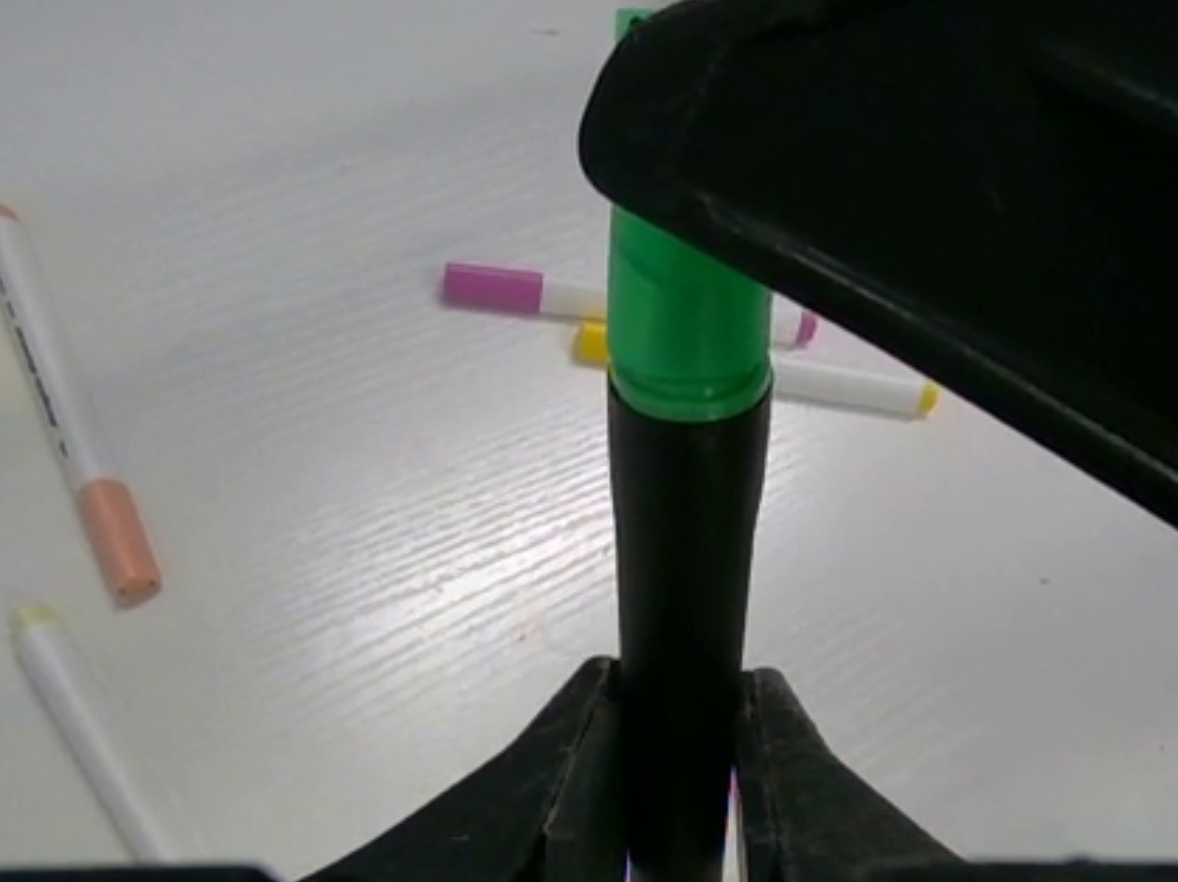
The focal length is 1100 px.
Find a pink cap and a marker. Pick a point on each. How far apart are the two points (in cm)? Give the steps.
Pink cap: at (111, 512), depth ≈ 28.9 cm
Marker: at (4, 245), depth ≈ 30.3 cm
Difference across the image ≈ 8.4 cm
Depth difference = 30.3 − 28.9 = 1.4 cm
Distance = √(difference across the image² + depth difference²) = √(8.4² + 1.4²) = 8.5 cm
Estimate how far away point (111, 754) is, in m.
0.272
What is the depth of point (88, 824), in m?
0.270
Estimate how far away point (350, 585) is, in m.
0.308
